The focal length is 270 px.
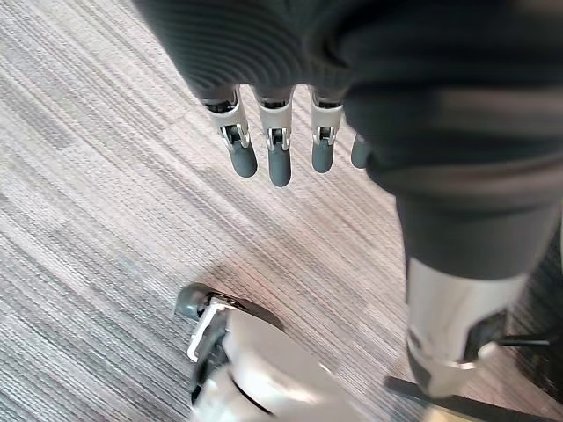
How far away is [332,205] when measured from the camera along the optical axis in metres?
0.591

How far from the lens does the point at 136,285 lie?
47.1 centimetres

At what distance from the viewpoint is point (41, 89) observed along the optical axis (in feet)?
1.576

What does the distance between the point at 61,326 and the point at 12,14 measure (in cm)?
59.5

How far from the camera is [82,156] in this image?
1.580 ft

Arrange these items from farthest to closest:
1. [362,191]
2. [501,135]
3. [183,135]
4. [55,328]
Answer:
[362,191] → [183,135] → [55,328] → [501,135]

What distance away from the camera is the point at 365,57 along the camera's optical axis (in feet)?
0.155

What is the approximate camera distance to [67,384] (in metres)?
0.413

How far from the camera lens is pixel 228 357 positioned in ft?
0.700

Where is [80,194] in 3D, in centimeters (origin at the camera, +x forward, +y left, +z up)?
(47.1, 37.2, 4.2)

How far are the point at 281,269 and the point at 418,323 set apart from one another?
465 mm

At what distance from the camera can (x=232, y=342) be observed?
22.3 centimetres

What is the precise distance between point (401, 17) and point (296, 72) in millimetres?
37

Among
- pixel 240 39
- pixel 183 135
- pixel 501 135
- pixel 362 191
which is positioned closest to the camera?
pixel 501 135

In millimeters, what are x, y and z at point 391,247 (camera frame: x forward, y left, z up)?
(614, -235, -67)

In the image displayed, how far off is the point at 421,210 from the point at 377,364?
0.592 metres

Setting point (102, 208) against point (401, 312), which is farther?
point (401, 312)

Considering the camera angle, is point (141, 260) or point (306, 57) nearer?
point (306, 57)

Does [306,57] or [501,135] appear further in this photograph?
[306,57]

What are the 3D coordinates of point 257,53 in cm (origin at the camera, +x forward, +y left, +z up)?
(6.7, 0.8, 4.1)

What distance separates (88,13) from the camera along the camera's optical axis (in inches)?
21.10

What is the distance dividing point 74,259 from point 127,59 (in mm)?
405

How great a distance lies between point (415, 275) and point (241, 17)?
0.225 ft
